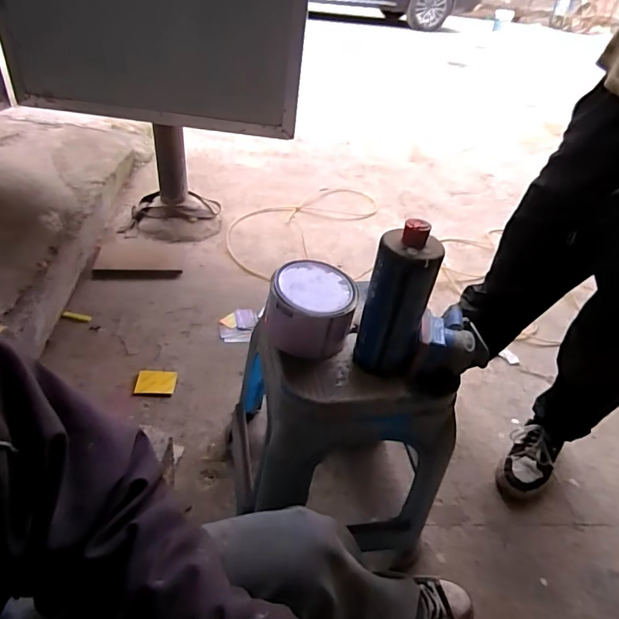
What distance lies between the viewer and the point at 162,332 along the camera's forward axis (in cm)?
127.7

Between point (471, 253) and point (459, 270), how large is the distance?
0.523ft

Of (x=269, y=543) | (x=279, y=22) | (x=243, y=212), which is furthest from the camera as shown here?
(x=243, y=212)

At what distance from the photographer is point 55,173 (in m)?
1.53

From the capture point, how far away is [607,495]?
1080 mm

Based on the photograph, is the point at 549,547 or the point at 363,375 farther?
the point at 549,547

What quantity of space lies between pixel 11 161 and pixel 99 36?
20.61 inches

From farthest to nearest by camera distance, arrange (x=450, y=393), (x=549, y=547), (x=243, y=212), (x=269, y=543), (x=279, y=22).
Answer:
(x=243, y=212) → (x=279, y=22) → (x=549, y=547) → (x=450, y=393) → (x=269, y=543)

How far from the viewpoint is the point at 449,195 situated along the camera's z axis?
7.318 feet

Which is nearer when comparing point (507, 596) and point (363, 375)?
point (363, 375)

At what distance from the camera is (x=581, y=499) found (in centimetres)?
106.6

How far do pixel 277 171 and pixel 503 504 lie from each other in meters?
1.81

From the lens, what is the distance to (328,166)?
7.769ft

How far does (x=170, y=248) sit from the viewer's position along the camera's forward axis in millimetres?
1589

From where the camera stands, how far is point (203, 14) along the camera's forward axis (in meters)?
1.55

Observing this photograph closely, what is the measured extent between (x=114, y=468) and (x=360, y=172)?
2.18 m

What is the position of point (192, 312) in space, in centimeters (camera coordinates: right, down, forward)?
(-36.5, 0.9, 135.6)

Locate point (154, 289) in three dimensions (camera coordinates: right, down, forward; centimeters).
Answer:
(-50.1, -6.6, 139.6)

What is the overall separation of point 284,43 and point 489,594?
1.86 meters

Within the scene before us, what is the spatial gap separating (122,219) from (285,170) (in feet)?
3.11

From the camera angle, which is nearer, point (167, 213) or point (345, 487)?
point (345, 487)

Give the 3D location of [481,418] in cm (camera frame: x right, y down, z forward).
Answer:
(46.0, 29.1, 121.5)

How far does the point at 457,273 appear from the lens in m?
1.69
